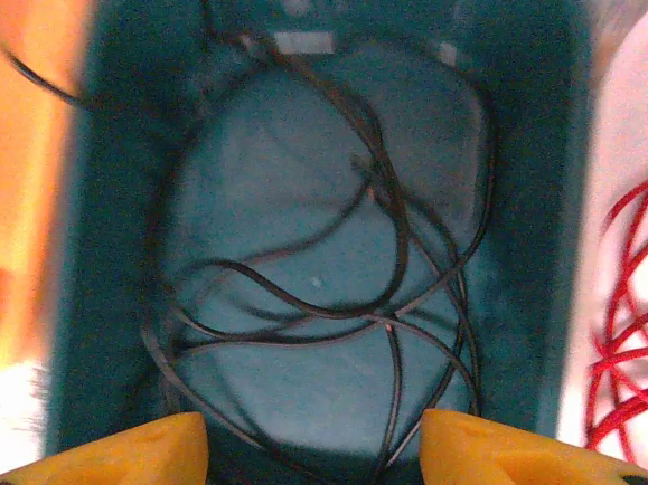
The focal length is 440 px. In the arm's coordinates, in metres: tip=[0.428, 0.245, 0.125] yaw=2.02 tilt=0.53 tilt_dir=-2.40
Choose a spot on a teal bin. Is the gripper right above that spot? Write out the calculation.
Teal bin: pixel (242, 155)
Spot straight below the gripper: (349, 364)
Gap right in the picture ≈ -0.047 m
Gap up in the picture ≈ 0.095 m
Picture right, in the arm's axes = (cos(yaw), sin(yaw)) = (cos(2.02), sin(2.02)) = (-0.434, 0.901)
Picture up, in the arm's axes = (-sin(yaw), cos(yaw)) = (-0.901, -0.434)
Move = gap right × picture right + gap up × picture up = -0.047 × (-0.434, 0.901) + 0.095 × (-0.901, -0.434) = (-0.065, -0.084) m
Goal = tip + move = (0.428, 0.245) + (-0.065, -0.084) = (0.363, 0.161) m
Length of the move = √((-0.065)² + (-0.084)²) = 0.106 m
Lined up (within 0.02 m)? 0.106 ≥ 0.02, so no
